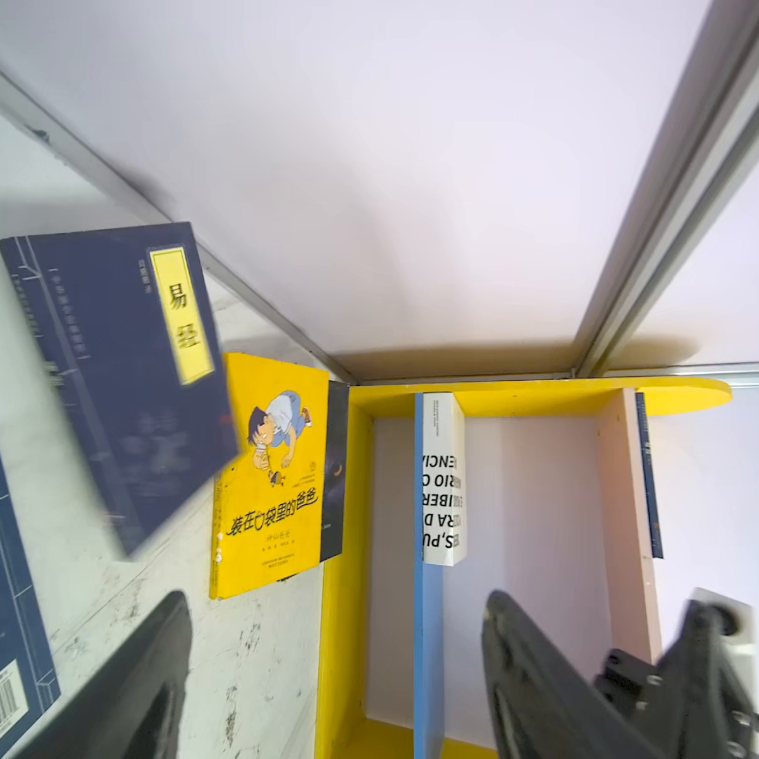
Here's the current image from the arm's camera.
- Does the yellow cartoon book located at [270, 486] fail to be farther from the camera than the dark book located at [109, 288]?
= no
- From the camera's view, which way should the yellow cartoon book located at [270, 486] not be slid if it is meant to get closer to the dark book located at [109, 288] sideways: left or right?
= right
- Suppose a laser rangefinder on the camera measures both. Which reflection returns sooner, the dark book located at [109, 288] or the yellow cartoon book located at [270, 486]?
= the dark book
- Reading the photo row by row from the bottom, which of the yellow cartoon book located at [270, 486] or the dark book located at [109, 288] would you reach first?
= the yellow cartoon book
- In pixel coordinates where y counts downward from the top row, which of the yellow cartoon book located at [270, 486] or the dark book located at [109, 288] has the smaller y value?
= the dark book
